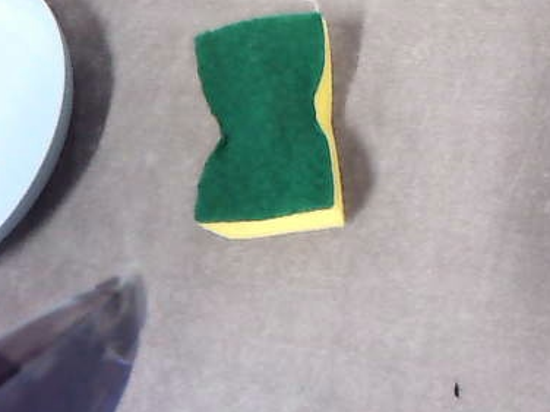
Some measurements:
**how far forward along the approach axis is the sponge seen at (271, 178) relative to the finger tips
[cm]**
15.4 centimeters

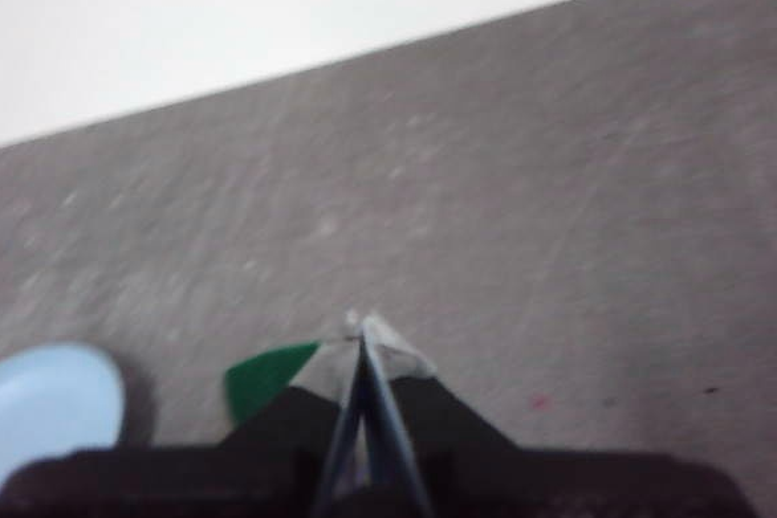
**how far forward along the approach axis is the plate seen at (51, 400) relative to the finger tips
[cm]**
26.1 centimeters

